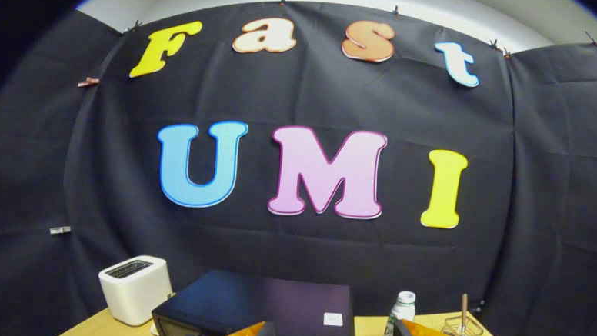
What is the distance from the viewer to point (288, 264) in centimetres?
79.2

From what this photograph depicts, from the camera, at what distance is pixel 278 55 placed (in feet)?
2.815

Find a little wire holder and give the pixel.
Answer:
[462, 327]

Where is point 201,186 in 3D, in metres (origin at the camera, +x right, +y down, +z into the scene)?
(-0.334, 0.058, 0.821)

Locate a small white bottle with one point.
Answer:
[405,306]

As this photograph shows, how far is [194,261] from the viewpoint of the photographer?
802 millimetres

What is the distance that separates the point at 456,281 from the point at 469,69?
1.054m

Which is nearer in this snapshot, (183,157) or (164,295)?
(164,295)

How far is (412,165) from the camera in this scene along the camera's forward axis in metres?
0.812

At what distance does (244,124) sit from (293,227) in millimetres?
425

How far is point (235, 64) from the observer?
2.841ft

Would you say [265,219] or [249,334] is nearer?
[249,334]

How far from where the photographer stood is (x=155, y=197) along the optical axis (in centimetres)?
83.3

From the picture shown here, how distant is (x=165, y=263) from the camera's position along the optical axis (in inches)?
24.02

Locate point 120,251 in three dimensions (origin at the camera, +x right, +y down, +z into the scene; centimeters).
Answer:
(-74.1, 32.1, 77.8)

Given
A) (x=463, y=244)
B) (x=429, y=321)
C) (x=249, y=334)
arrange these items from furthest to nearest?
(x=463, y=244), (x=429, y=321), (x=249, y=334)

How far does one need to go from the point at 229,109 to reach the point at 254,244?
0.539 metres

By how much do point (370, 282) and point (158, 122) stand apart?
1.057 metres

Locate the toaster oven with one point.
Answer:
(300, 309)

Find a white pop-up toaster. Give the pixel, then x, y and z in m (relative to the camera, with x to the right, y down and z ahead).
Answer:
(134, 289), at (-0.436, 0.309, 0.466)

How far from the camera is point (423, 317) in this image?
528 millimetres
